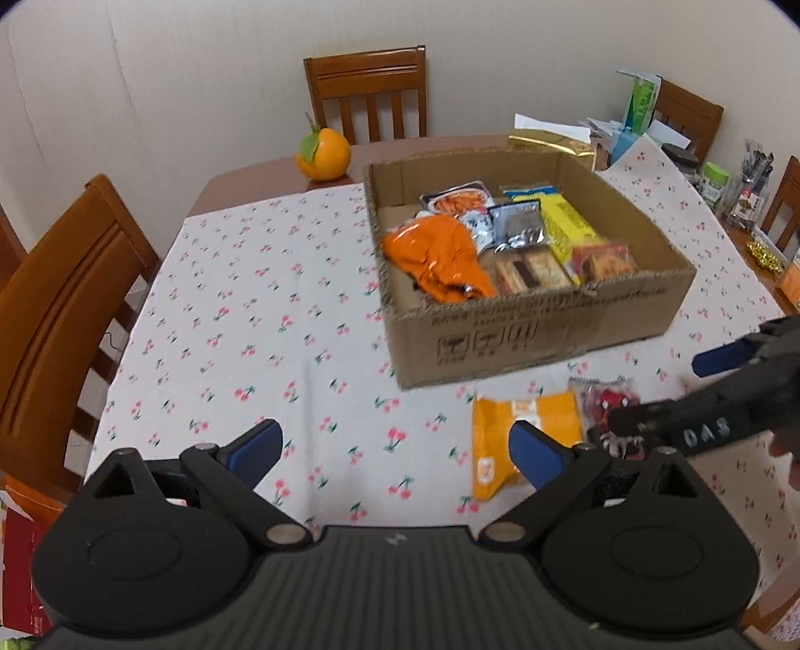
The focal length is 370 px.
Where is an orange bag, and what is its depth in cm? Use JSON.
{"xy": [434, 249], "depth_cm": 30.2}
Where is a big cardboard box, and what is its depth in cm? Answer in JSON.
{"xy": [484, 337], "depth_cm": 23.3}
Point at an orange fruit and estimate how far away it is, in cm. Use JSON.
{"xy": [323, 156], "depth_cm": 46.5}
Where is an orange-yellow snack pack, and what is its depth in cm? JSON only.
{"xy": [554, 414], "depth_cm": 21.2}
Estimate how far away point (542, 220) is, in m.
0.324
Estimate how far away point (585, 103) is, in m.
1.112
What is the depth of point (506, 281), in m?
0.286
